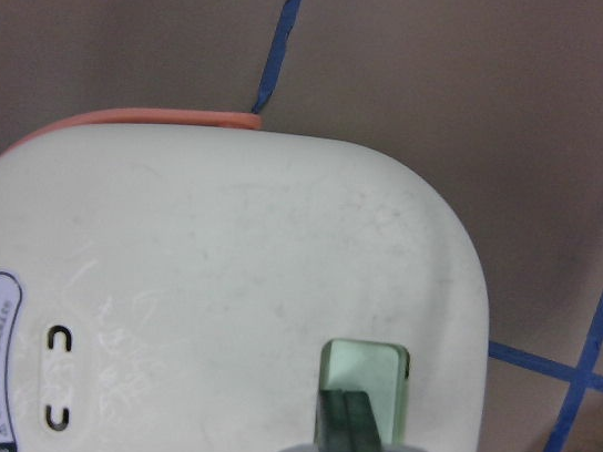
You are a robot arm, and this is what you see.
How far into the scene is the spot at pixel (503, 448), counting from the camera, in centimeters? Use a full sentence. Measured from the camera, the spot at pixel (503, 448) is 32.7 cm away.
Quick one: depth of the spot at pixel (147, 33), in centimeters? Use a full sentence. In this image, the depth of the spot at pixel (147, 33) is roughly 34.5 cm.
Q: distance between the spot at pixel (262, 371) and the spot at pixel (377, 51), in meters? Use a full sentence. The estimated distance from the spot at pixel (377, 51) to the spot at pixel (262, 371) is 0.239 m.
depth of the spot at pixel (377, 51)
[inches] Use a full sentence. The camera is separated from the spot at pixel (377, 51) by 12.8 in.
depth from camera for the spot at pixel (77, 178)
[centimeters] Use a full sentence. The distance between the lens and the spot at pixel (77, 178) is 16.2 cm.
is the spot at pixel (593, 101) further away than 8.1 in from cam Yep.
